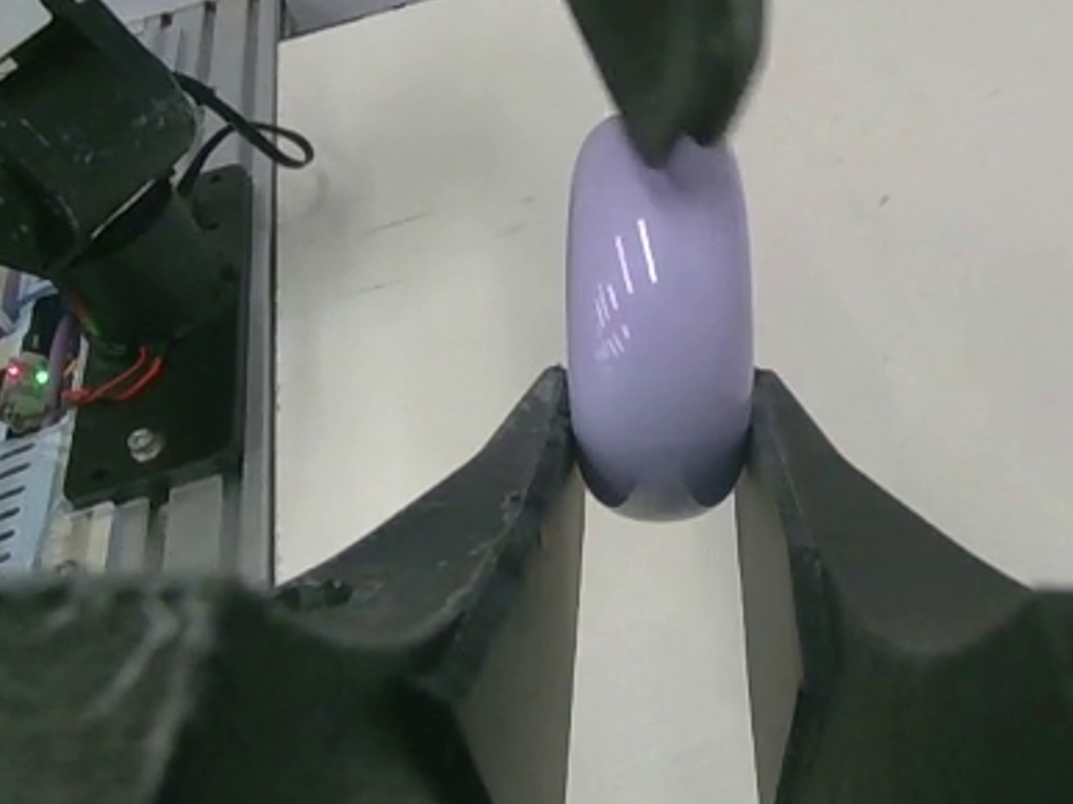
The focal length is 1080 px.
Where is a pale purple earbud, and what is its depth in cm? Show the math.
Pixel: (661, 361)
Endpoints: (570, 322), (750, 316)
Size in pixels = sqrt((750 - 570)^2 + (322 - 316)^2) = 180 px
Actual size: about 2.1 cm
Distance from the camera = focal length * actual size / size in pixels = 1080 * 2.1 / 180 = 12.6 cm
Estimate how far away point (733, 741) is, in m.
0.317
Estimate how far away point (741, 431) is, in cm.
12.1
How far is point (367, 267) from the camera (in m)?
0.495
